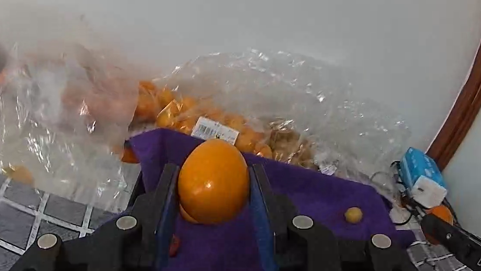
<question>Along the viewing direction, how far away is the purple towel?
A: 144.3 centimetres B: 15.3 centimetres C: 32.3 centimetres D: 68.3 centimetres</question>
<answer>C</answer>
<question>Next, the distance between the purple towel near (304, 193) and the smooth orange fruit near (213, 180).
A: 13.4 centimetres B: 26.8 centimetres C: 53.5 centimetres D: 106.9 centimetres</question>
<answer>B</answer>
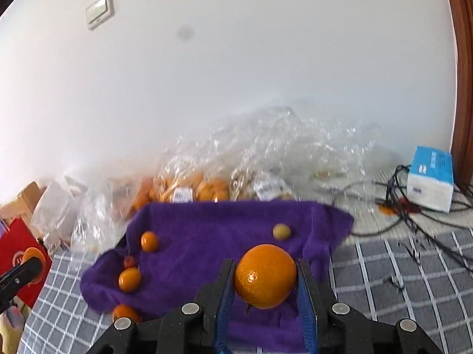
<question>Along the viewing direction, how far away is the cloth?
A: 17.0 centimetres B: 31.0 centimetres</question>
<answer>B</answer>
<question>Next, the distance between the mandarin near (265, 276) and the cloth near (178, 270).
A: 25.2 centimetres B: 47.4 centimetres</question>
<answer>A</answer>
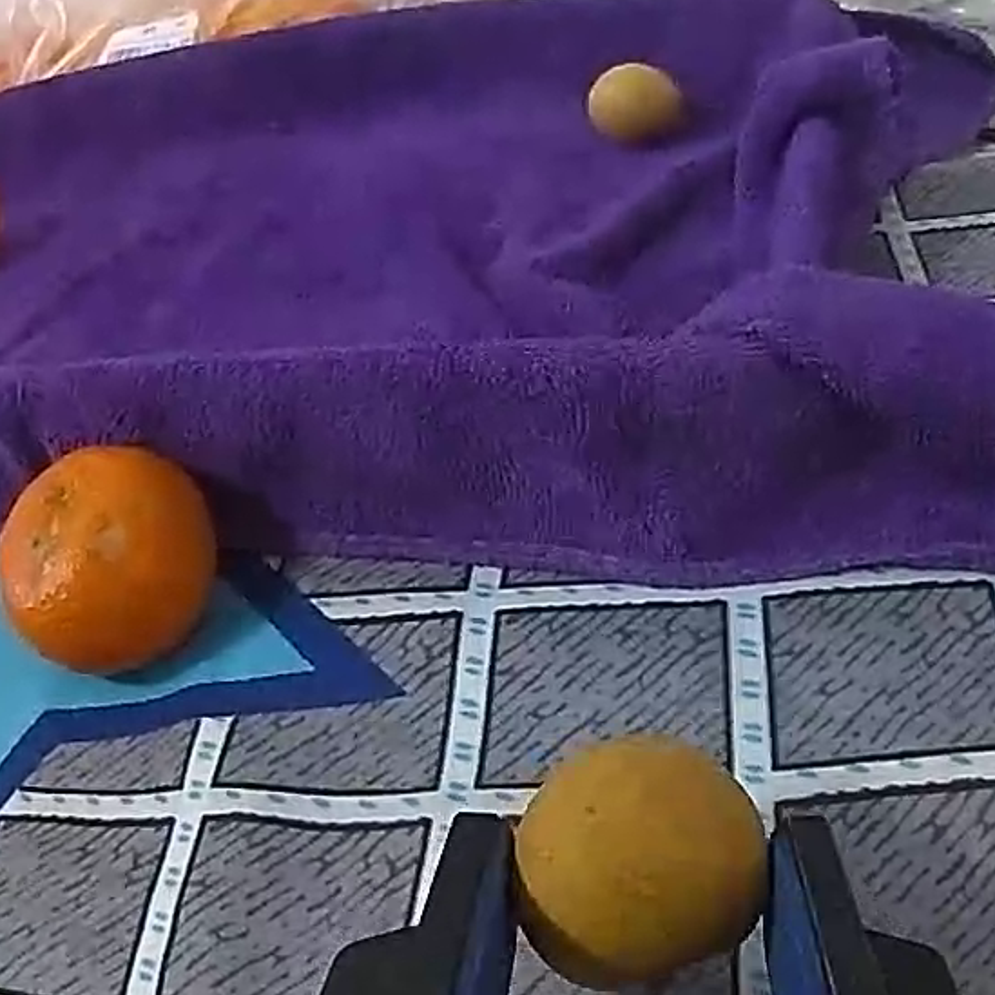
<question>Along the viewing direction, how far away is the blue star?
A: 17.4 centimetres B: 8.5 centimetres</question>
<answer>A</answer>
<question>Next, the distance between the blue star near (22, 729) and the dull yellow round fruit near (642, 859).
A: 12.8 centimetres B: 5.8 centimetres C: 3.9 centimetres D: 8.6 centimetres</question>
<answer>A</answer>
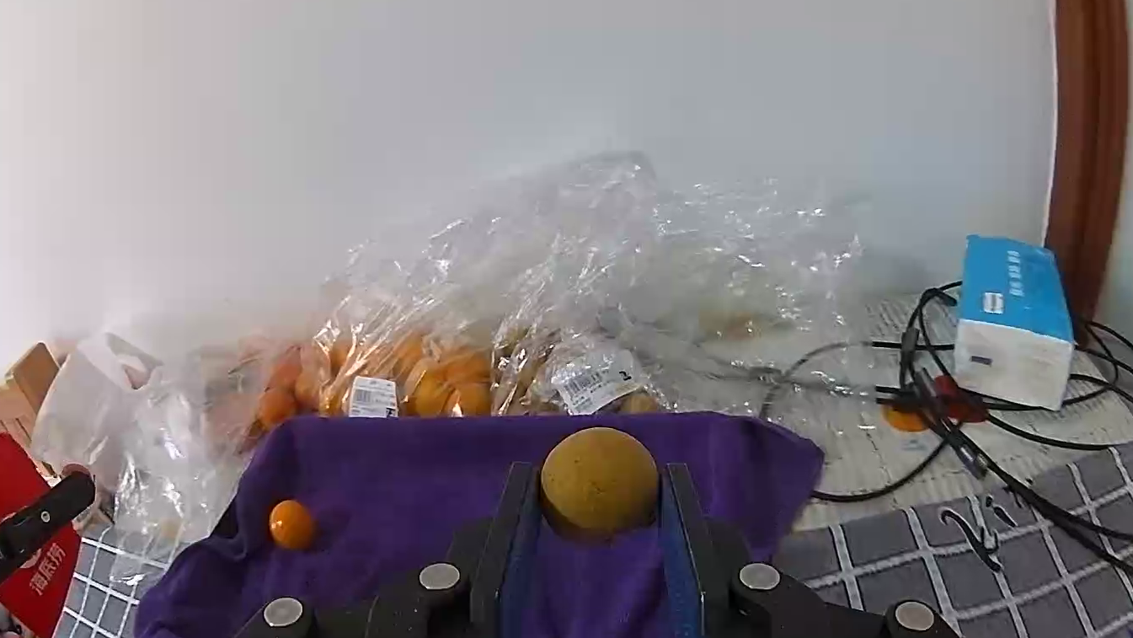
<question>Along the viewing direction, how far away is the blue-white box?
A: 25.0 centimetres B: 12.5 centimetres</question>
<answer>A</answer>
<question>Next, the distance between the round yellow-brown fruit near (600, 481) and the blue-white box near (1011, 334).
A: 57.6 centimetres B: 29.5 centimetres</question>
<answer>B</answer>
